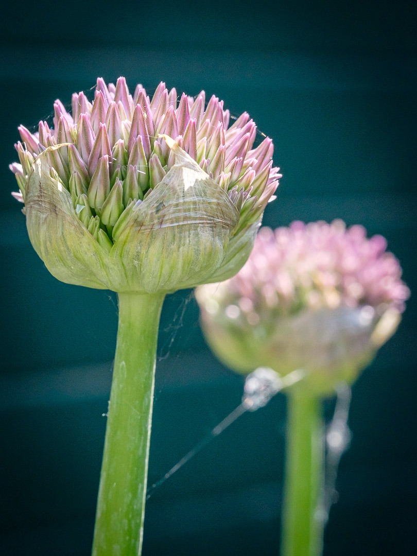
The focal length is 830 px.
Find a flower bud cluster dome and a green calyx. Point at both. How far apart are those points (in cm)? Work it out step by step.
Flower bud cluster dome: pixel (143, 181), depth ≈ 17.2 cm
Green calyx: pixel (137, 226), depth ≈ 17.0 cm
Gap in the image plane ≈ 0.9 cm
Depth gap = 17.2 - 17.0 = 0.2 cm
Straight-line distance = √(gap in the image plane² + depth gap²) = √(0.9² + 0.2²) = 0.9 cm
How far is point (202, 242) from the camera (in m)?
0.172
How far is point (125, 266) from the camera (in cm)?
17.4
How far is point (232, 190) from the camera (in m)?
0.175
